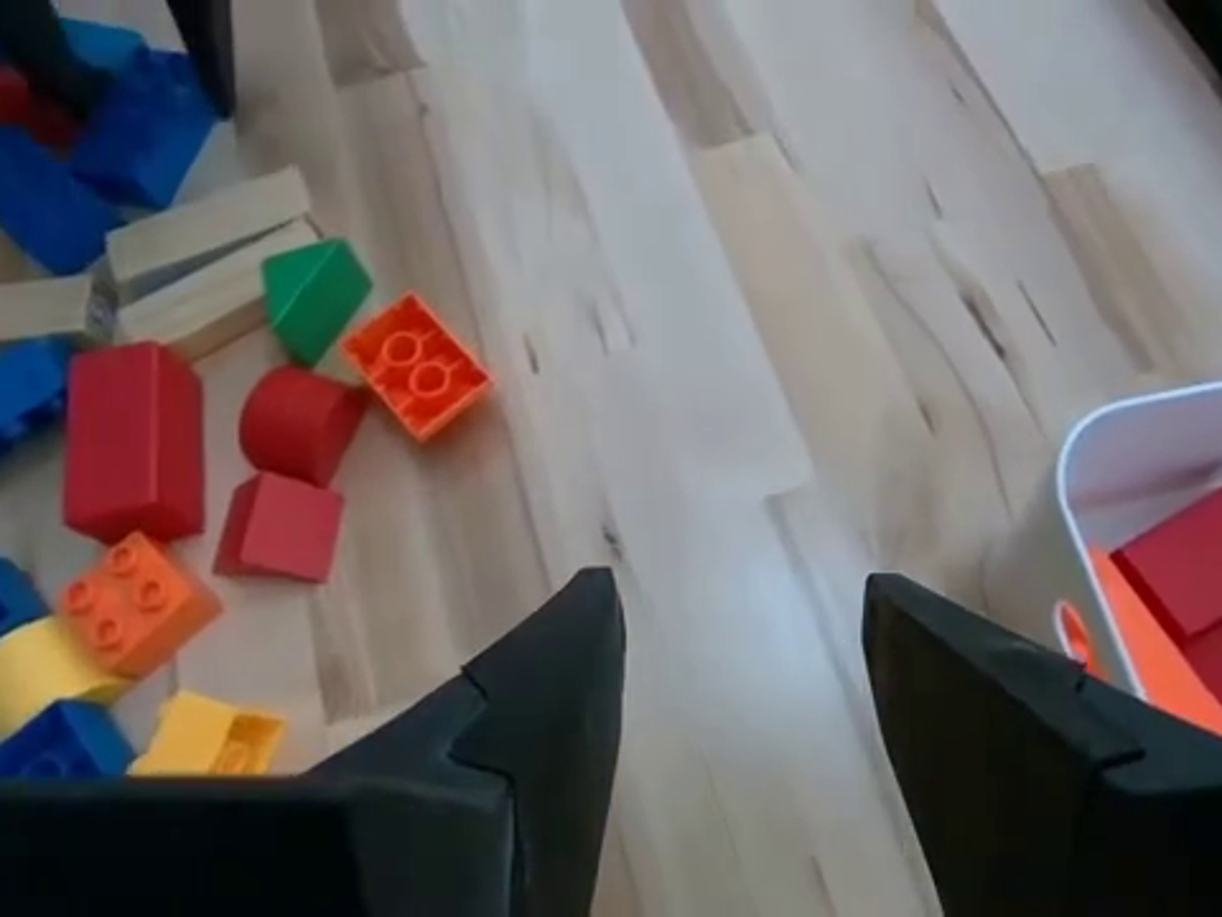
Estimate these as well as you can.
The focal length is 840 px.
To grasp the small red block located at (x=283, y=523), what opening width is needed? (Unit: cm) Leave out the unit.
3.4

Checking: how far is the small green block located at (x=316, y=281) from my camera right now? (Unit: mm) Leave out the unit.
288

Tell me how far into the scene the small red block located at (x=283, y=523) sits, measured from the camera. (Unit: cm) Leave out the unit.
26.8

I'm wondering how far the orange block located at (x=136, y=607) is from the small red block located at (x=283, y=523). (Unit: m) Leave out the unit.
0.048

